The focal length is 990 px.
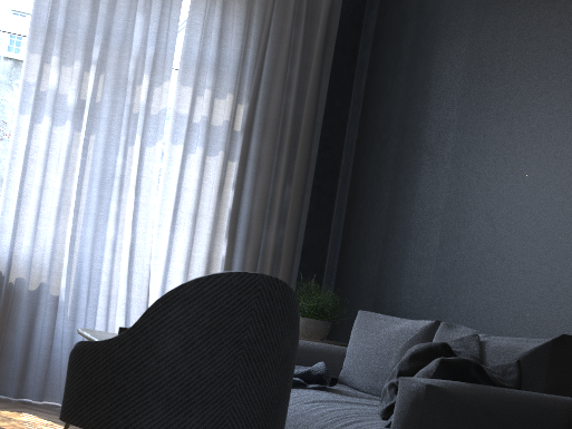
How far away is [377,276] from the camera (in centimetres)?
555

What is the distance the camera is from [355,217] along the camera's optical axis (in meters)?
6.04

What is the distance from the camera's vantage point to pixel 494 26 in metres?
4.78

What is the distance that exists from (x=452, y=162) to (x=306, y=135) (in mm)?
1413

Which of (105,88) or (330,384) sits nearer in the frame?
(330,384)

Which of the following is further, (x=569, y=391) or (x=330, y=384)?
(x=330, y=384)

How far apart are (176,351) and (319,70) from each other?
13.2 ft

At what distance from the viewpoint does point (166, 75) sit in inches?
234

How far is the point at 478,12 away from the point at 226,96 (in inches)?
67.3

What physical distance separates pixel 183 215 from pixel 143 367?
351cm

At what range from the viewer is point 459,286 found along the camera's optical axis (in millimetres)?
4606

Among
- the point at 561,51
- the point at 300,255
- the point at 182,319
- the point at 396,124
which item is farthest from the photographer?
the point at 300,255

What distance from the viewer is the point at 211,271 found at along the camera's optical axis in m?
5.92

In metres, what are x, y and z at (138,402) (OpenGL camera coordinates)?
(-0.36, -0.46, -2.39)

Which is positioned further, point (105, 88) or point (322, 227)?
point (322, 227)

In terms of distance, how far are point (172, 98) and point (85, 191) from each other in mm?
975

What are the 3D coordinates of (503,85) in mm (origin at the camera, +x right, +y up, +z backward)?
(983, 582, -4583)

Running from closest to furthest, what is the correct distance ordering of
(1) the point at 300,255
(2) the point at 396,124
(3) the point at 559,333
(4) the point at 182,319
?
(4) the point at 182,319 → (3) the point at 559,333 → (2) the point at 396,124 → (1) the point at 300,255

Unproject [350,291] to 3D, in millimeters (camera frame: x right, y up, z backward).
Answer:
(385, -459, -5892)

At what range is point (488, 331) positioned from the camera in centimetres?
428

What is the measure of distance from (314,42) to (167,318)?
13.4ft

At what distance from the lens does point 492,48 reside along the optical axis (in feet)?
15.6

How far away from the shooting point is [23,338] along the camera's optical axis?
5.55 m
